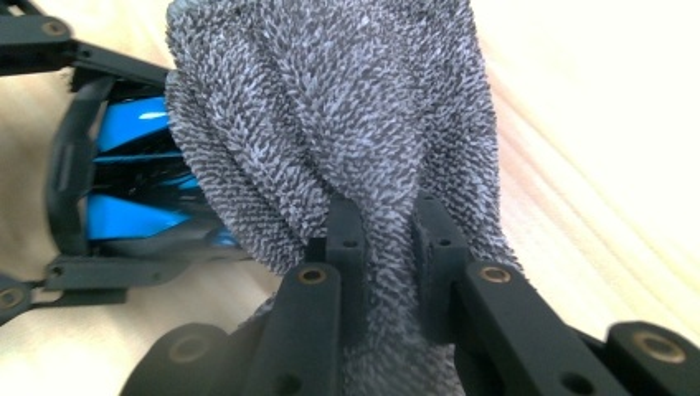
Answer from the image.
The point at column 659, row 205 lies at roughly 15.3 centimeters from the camera.
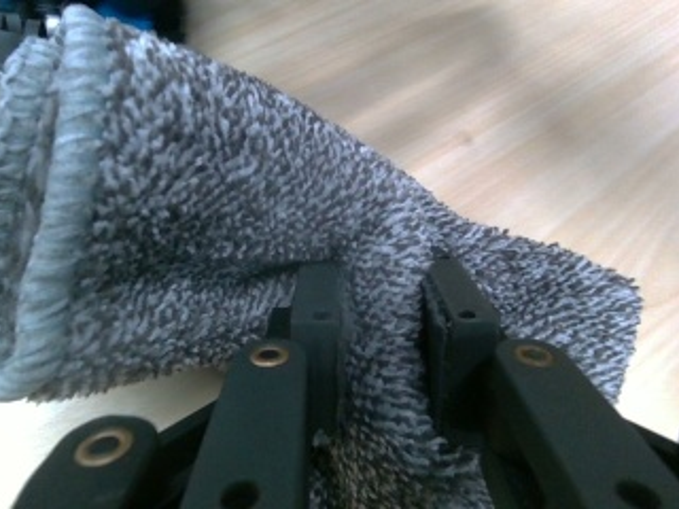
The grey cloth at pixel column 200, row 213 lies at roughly 7.2 centimeters from the camera.
